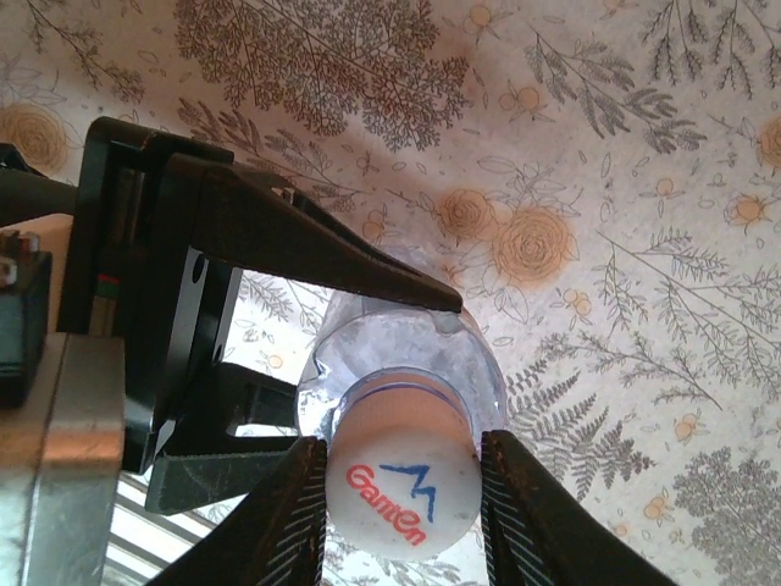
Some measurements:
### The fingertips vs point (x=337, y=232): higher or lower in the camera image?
Lower.

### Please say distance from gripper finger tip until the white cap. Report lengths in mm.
7 mm.

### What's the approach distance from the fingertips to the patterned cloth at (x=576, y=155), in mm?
189 mm.

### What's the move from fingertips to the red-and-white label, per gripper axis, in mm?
Right by 1 mm, down by 8 mm, back by 9 mm.

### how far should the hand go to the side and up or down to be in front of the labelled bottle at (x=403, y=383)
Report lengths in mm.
Right by 0 mm, up by 11 mm.

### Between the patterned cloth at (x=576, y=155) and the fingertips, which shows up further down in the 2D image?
The fingertips.

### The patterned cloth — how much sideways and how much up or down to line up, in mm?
Right by 96 mm, up by 25 mm.

